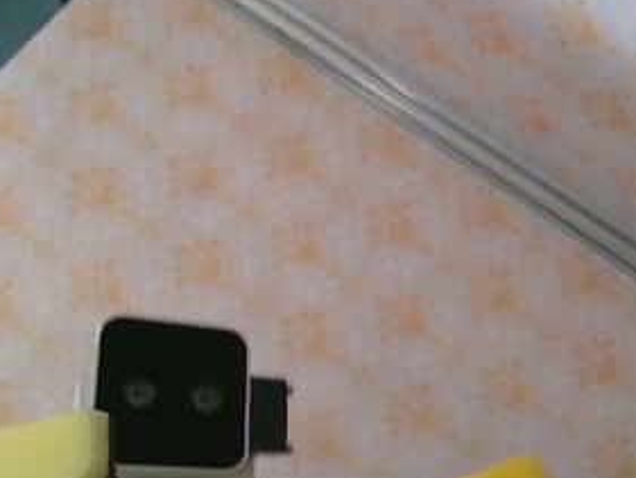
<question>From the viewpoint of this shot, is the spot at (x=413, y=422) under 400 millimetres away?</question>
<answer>no</answer>
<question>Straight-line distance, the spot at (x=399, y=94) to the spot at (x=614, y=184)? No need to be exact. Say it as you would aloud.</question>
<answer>two hundred thirty-six millimetres</answer>
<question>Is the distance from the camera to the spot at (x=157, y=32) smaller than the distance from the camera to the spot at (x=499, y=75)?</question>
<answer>no</answer>
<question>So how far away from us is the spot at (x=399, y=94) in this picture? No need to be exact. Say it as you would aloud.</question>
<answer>nine hundred seven millimetres</answer>
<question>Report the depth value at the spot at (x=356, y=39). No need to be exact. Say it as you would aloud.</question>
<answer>nine hundred eighteen millimetres</answer>
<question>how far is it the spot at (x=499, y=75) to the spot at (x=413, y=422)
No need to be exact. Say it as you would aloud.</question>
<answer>three hundred twenty-nine millimetres</answer>
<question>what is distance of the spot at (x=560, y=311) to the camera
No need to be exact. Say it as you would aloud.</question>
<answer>eight hundred fifty millimetres</answer>
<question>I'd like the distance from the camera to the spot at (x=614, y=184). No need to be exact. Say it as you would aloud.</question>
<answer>eight hundred twenty-one millimetres</answer>
